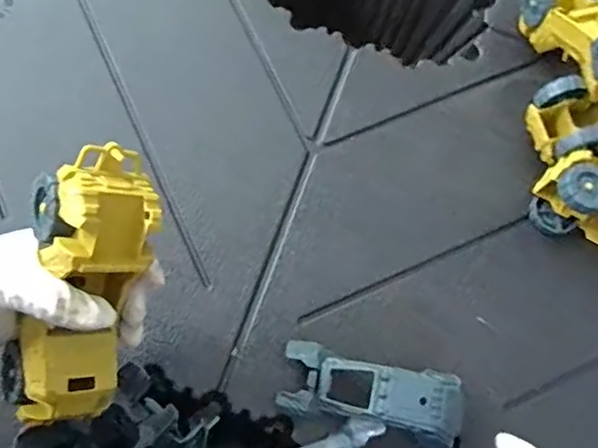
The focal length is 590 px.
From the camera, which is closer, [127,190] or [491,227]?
[127,190]

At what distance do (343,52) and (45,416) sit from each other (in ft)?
1.304

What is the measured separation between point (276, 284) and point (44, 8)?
33.6 centimetres

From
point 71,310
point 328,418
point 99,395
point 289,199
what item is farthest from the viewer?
point 289,199

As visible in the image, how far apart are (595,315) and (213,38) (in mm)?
411

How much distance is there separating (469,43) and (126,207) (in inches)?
15.93

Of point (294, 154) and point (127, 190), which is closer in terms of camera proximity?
point (127, 190)

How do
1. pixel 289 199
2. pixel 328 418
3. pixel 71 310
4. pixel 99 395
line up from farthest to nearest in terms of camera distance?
1. pixel 289 199
2. pixel 328 418
3. pixel 99 395
4. pixel 71 310

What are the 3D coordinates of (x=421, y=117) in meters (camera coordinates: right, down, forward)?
(0.108, -0.094, 0.542)

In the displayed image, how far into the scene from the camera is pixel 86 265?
30.6 centimetres

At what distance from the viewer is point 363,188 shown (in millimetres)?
515

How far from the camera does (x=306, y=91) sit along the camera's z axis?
1.773 feet

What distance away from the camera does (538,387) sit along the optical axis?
0.484m

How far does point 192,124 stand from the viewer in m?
0.527

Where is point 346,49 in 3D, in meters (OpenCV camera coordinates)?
(0.043, -0.160, 0.557)

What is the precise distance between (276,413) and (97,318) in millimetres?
184

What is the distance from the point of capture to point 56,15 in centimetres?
54.2

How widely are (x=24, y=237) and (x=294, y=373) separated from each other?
0.224m

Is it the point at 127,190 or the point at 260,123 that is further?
the point at 260,123

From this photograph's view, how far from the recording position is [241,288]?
479mm

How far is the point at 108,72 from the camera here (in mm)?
536

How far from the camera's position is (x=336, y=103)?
538 mm

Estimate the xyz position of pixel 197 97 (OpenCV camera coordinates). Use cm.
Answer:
(-9.3, -11.3, 53.5)
